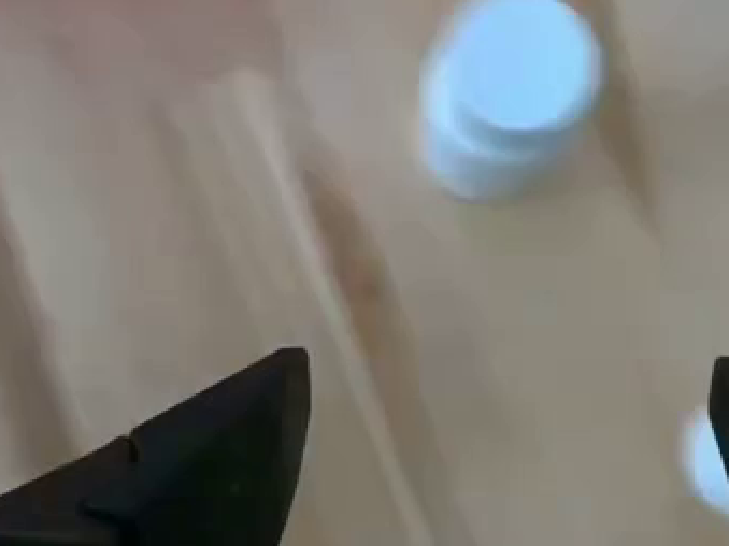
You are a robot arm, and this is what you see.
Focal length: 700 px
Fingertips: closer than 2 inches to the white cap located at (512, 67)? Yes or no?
No.
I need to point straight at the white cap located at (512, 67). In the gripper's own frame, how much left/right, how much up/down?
Right: 0.1 inches; up: 1.7 inches.
